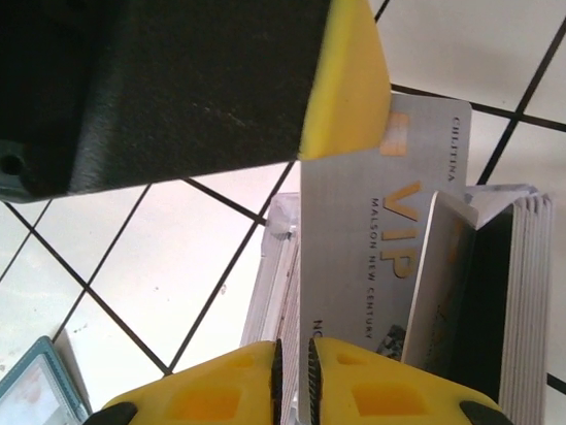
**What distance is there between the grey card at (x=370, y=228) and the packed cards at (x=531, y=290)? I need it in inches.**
I get 1.7 inches.

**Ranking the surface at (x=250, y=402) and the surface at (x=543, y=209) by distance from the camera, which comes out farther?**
The surface at (x=543, y=209), by depth.

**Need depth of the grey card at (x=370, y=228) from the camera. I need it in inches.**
I'd estimate 4.2 inches.

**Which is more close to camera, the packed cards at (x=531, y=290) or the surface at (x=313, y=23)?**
Closer: the surface at (x=313, y=23)

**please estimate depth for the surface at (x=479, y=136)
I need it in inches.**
About 7.6 inches from the camera.

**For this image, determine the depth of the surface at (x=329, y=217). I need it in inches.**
The surface at (x=329, y=217) sits about 4.0 inches away.

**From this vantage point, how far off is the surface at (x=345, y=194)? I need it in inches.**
Its depth is about 4.0 inches.

